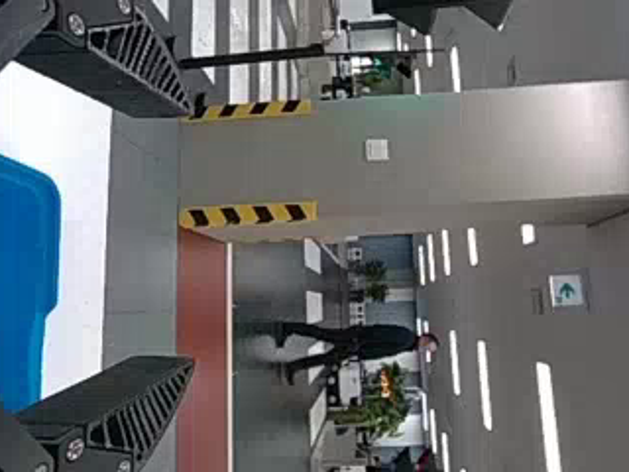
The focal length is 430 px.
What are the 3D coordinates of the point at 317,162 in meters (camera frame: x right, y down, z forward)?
(0.022, -0.422, 2.449)

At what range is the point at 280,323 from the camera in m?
5.054

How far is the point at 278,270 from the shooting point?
5.119 metres

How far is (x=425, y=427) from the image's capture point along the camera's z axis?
10096mm

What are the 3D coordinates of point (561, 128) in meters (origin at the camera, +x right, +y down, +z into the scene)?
(1.377, -0.600, 2.266)

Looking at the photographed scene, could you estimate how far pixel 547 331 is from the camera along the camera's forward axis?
380.3 cm

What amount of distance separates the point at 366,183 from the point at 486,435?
5625mm

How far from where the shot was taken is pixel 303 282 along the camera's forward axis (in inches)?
268.74

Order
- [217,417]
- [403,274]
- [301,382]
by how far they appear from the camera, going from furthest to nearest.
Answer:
[403,274] → [301,382] → [217,417]

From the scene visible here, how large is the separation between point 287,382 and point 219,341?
236.2 cm

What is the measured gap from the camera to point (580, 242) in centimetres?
307.8

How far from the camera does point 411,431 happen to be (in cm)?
1012.6

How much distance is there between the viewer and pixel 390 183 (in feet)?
7.746

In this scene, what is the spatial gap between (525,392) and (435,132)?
3.510 metres

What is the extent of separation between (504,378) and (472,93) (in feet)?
13.881

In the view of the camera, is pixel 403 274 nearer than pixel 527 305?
No

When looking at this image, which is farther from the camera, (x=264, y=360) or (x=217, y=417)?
(x=264, y=360)

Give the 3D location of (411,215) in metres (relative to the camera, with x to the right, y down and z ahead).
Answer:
(0.576, -0.122, 2.481)

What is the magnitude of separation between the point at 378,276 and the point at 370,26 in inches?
229.90

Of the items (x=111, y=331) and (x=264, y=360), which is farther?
(x=264, y=360)

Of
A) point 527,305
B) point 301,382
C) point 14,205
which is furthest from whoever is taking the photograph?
point 301,382

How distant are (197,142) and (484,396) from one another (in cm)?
565.1

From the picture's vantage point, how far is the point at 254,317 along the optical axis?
405.1 cm
